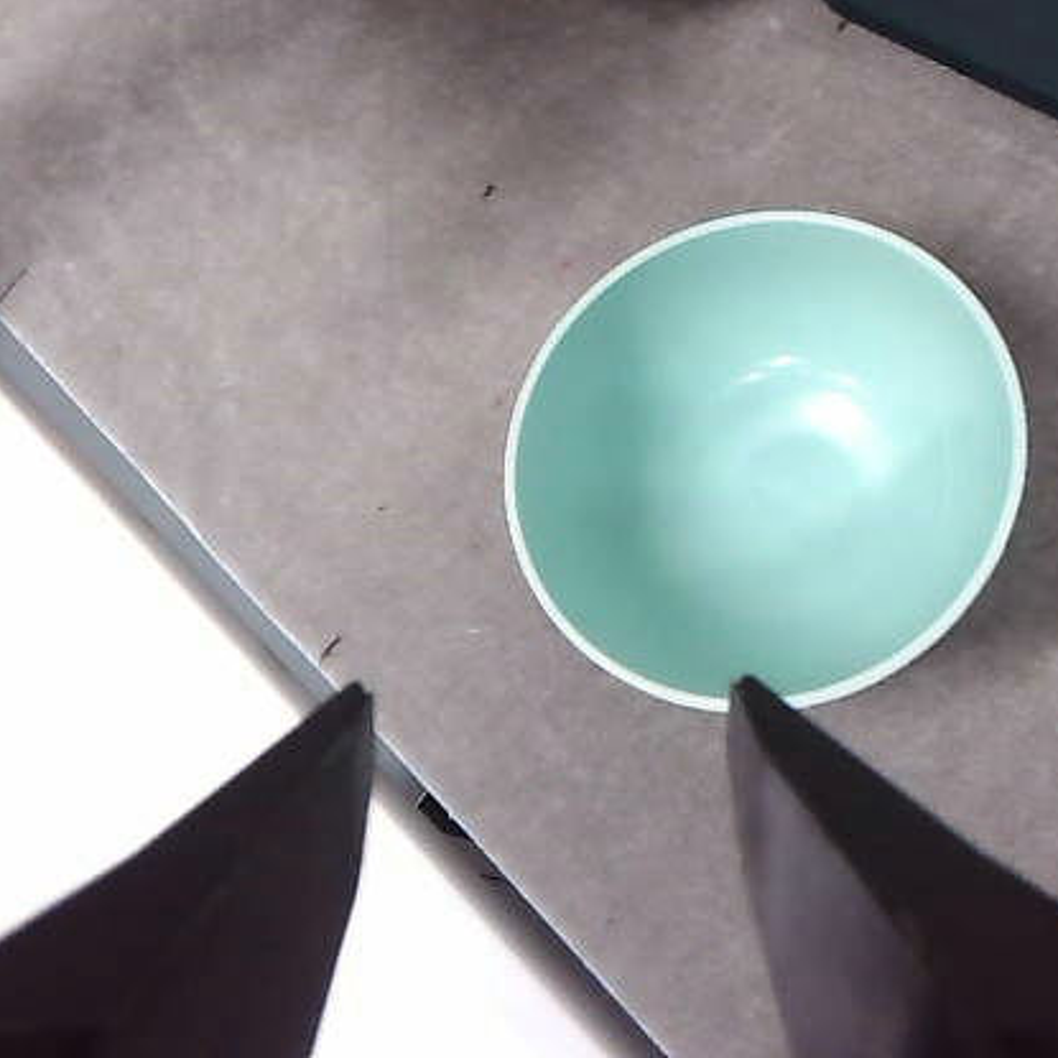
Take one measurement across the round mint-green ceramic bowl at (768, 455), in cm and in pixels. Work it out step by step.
Actual span ≈ 12.2 cm
Edge pixels: (506, 461), (1028, 461)
Span in the image = 1028 − 506 = 522 px
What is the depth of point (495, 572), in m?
0.34
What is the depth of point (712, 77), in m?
0.36
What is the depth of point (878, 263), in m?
0.28
